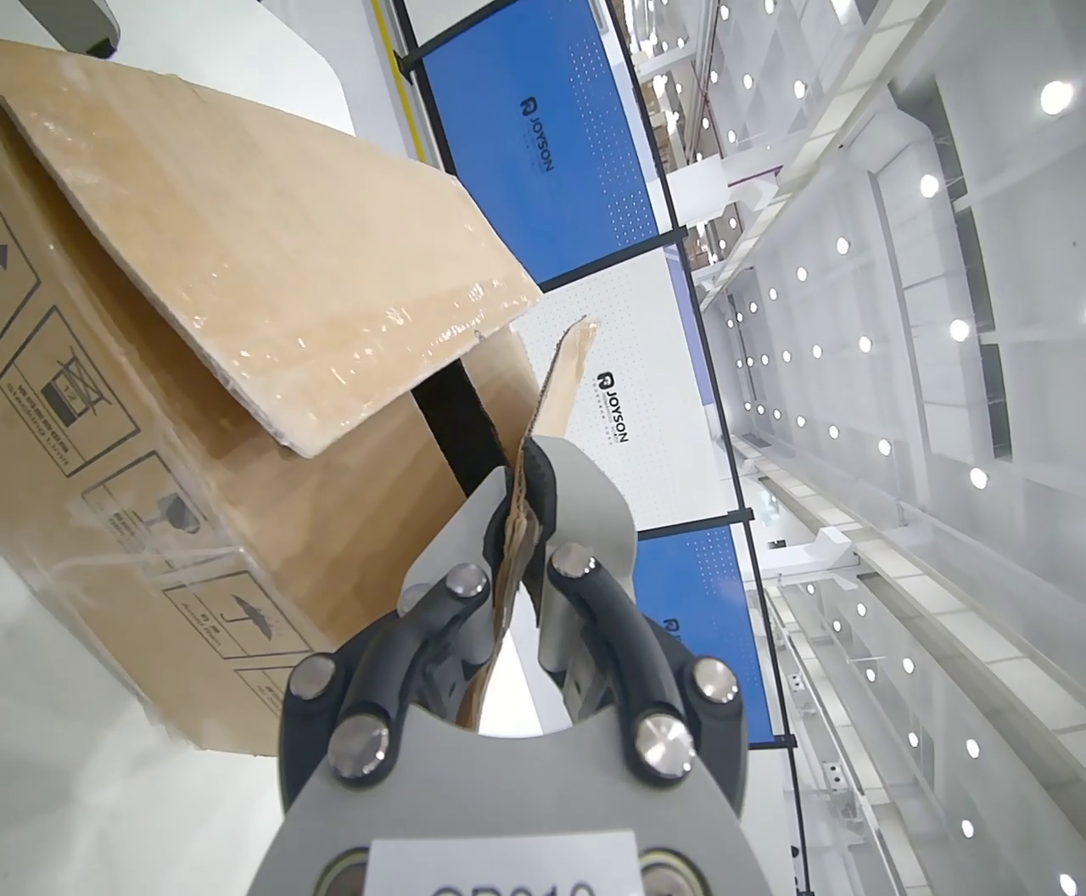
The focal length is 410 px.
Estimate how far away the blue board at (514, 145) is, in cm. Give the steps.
True size: about 94.8 cm
Edges: (455, 165), (623, 109)
Apparent size = sqrt((623 - 455)^2 + (165 - 109)^2) = 177 px
Depth = focal length * true size / apparent size = 410 * 94.8 / 177 = 219.6 cm
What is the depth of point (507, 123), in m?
2.12
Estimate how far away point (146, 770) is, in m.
0.19
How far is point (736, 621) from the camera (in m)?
2.33
